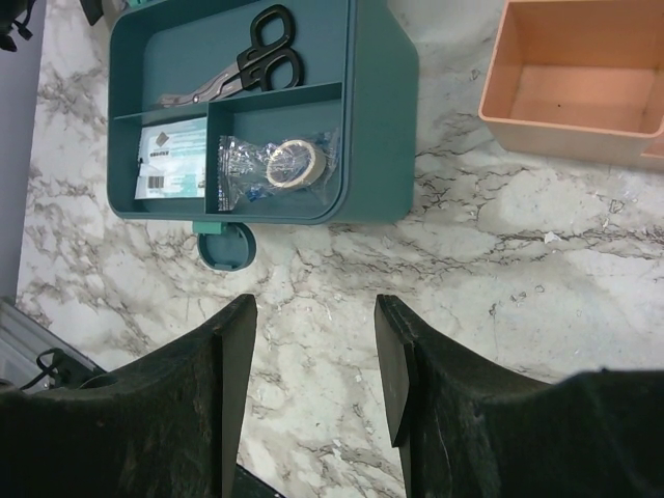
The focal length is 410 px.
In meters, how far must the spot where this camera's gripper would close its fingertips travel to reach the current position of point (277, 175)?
0.125

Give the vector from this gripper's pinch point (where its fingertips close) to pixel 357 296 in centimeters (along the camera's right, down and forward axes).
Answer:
(2.7, 2.1, 20.9)

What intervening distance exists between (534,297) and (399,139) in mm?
148

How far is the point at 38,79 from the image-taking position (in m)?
0.615

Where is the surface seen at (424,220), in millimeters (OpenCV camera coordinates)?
(73, -24, 327)

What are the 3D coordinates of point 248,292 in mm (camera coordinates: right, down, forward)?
(-88, 42, 419)

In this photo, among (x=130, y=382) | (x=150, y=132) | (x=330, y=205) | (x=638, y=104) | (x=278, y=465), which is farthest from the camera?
(x=278, y=465)

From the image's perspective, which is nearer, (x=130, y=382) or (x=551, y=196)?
(x=130, y=382)

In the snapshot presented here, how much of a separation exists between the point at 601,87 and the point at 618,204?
77 millimetres

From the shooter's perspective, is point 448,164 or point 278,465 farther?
point 278,465

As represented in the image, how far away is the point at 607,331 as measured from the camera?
268 millimetres

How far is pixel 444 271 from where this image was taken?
1.053 ft

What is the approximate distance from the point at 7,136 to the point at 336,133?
2.110ft

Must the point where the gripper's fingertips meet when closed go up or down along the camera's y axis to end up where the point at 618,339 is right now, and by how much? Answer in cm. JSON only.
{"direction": "down", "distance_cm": 4.0}

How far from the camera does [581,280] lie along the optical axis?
275mm

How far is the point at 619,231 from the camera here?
26.4 cm

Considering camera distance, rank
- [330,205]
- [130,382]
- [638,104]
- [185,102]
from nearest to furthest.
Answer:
[130,382]
[330,205]
[638,104]
[185,102]

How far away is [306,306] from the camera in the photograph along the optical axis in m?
0.385

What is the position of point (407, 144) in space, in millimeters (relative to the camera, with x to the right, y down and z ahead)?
(55, -79, 304)

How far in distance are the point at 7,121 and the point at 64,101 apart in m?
0.122

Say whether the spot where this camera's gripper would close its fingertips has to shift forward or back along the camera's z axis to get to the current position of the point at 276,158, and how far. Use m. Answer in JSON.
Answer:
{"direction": "forward", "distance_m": 0.104}

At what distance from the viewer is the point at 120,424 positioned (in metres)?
0.051

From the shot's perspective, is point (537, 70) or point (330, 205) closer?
point (330, 205)

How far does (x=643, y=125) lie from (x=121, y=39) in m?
0.370

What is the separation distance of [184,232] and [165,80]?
0.188 metres

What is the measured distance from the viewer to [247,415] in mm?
426

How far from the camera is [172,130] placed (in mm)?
313
